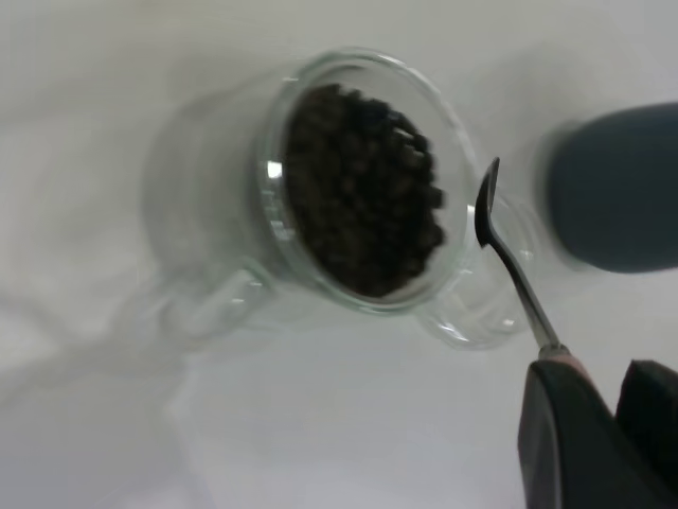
* **camera range to point [620, 162]:** 13.5 inches
* **lens-to-beans at [360, 191] distance:** 8.7 inches
* **the spoon at [511, 260] camera distance:** 14.5 inches
* **the coffee cup at [202, 203] distance from lens:** 10.5 inches
* **farther item, point [587, 364] vs point [412, 318]:** point [587, 364]
* **measured depth of point [139, 152]:** 10.0 inches
